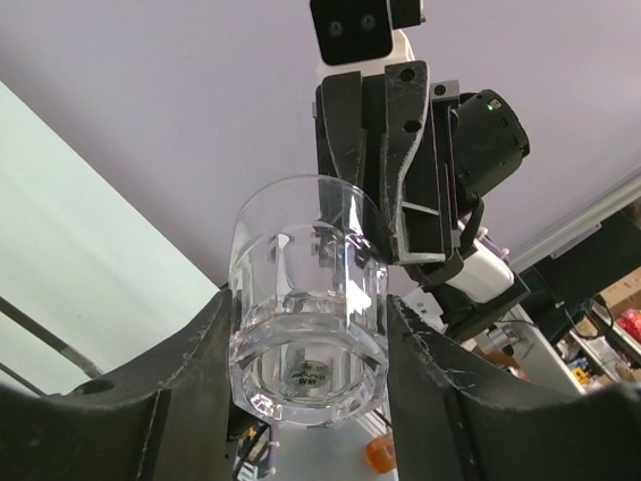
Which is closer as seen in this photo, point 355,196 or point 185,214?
point 355,196

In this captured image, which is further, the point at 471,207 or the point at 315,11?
the point at 471,207

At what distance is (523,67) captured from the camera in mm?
741

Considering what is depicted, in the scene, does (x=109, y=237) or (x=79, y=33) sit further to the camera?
(x=79, y=33)

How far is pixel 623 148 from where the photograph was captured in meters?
0.811

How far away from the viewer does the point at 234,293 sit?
0.140 meters

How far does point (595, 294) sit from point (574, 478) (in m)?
1.045

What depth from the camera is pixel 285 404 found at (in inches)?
4.97

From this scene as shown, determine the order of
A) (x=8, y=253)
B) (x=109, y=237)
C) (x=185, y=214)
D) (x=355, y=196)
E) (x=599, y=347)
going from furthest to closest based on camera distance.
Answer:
1. (x=599, y=347)
2. (x=185, y=214)
3. (x=109, y=237)
4. (x=8, y=253)
5. (x=355, y=196)

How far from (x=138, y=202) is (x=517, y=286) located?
629 millimetres

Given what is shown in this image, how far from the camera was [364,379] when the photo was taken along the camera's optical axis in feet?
0.412

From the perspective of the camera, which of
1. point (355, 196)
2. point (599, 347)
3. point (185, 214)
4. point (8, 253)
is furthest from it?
point (599, 347)

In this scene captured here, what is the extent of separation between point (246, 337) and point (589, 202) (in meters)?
0.917

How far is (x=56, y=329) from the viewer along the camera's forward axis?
45.7 cm

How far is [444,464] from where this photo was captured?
0.071 meters

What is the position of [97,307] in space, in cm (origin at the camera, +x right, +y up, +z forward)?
(-26.7, -8.1, 52.3)

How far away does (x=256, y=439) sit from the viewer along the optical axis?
1.964ft

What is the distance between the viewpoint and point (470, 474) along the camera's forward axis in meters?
0.062

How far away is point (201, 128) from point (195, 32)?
0.146 meters

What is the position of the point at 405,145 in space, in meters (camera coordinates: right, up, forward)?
(0.037, 0.041, 0.193)

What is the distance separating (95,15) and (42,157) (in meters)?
0.235

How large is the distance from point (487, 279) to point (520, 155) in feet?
0.747

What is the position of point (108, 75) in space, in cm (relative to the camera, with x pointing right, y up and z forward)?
(-33.7, 26.2, 70.3)
